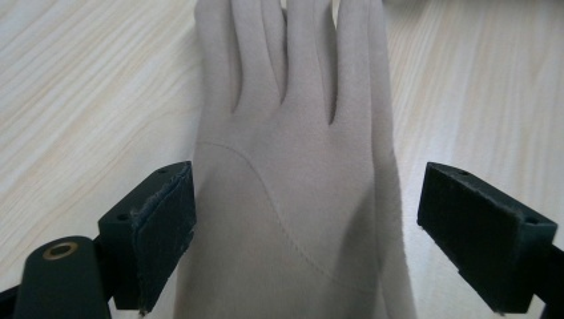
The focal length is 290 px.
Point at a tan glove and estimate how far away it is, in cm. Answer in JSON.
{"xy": [294, 255], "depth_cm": 11.3}
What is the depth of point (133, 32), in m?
0.170
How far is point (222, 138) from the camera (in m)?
0.138
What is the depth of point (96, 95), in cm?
15.2
